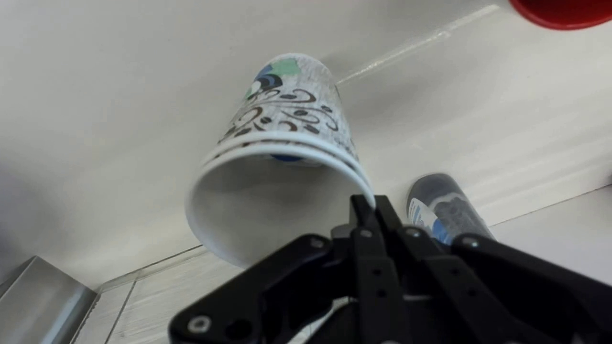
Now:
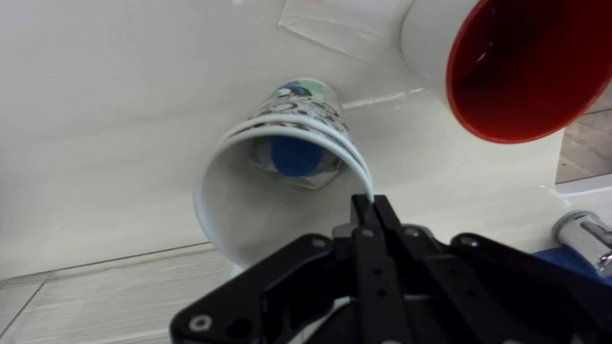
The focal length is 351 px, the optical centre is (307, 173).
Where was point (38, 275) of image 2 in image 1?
[129, 275]
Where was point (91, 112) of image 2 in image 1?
[135, 112]
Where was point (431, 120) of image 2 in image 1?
[484, 34]
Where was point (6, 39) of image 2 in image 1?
[44, 58]
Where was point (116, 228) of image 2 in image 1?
[185, 219]
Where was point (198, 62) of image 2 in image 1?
[222, 34]
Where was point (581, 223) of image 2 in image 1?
out of view
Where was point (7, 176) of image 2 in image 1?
[80, 189]
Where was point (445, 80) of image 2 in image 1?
out of view
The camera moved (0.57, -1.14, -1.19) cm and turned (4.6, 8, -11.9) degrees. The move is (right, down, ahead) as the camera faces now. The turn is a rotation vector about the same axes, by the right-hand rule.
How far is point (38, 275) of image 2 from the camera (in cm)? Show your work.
Match in image 1: (129, 275)
Lens distortion: small
With the camera's turn undone = (129, 275) rotated by (-4.6, -8, 11.9) degrees = (34, 268)
Parallax in y = 268 - 275 = -7 px, too small to triangulate
Estimated depth ≈ 35.2 cm
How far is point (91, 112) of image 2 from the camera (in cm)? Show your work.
Match in image 1: (135, 112)
Lens distortion: small
With the camera's turn undone = (135, 112) rotated by (-4.6, -8, 11.9) degrees = (88, 95)
Parallax in y = 95 - 112 = -17 px
Pixels from centre = 95 - 173 = -78 px
Depth = (focal length * move down - pixels from centre * move ahead) / parallax = (351 * (-1.14) - (-78) * (-1.19)) / (-17) = (-400.14 - 92.82) / (-17) = -492.96 / (-17) = 29.0 cm
